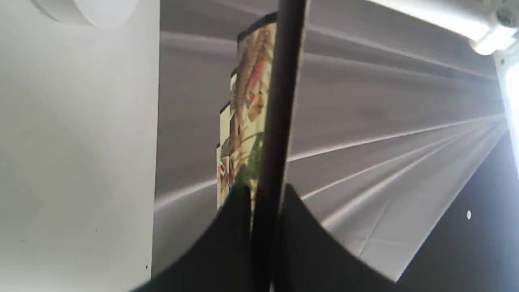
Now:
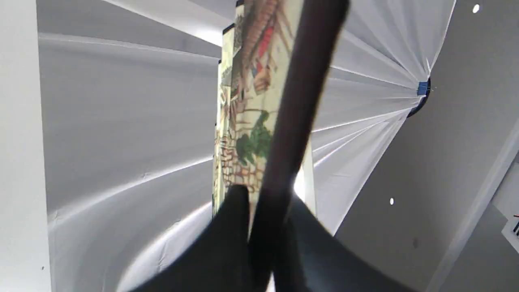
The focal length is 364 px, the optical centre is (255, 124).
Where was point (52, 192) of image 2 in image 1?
hidden
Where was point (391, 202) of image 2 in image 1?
[469, 215]
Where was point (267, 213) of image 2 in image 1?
on the gripper
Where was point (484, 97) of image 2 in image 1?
out of view
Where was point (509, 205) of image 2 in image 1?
out of view
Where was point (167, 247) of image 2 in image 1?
hidden
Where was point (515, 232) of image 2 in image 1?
out of view
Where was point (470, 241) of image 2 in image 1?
out of view
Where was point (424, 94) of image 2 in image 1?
out of view
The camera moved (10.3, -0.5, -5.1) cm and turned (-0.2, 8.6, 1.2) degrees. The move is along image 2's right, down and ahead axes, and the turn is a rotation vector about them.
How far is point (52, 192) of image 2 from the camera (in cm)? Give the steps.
In image 1: hidden, so can't triangulate
Estimated depth: about 144.2 cm
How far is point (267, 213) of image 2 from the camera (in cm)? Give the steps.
In image 1: it moves with the camera, so can't triangulate
Estimated depth: about 9.7 cm
